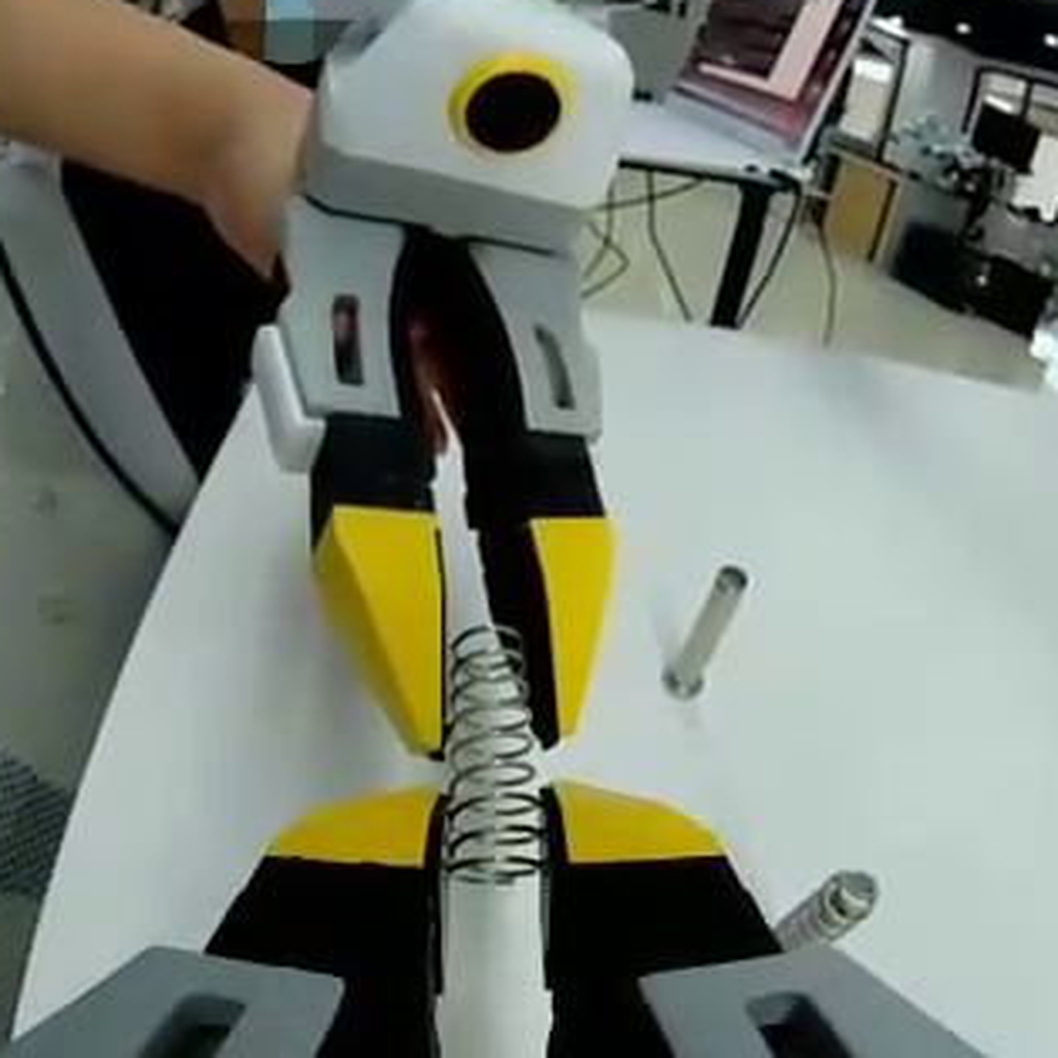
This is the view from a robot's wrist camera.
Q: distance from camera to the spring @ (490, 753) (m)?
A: 0.127 metres
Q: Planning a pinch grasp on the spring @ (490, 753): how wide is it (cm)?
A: 1.7 centimetres
